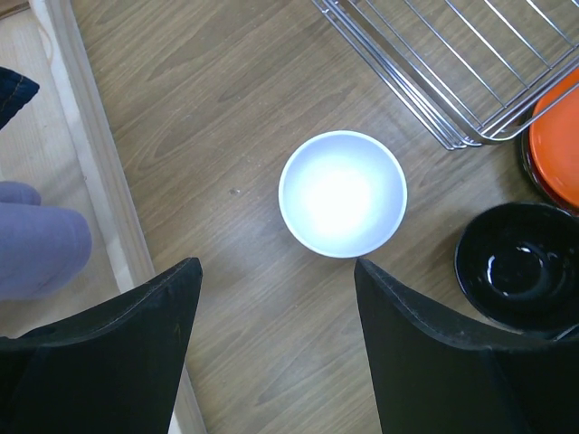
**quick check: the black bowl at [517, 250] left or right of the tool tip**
right

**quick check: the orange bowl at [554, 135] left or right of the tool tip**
right

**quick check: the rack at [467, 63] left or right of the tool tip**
right

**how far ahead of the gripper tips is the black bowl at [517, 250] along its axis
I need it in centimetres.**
12.0 cm

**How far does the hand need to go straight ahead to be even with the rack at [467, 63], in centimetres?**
29.2 cm

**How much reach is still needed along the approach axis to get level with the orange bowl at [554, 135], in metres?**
0.194 m

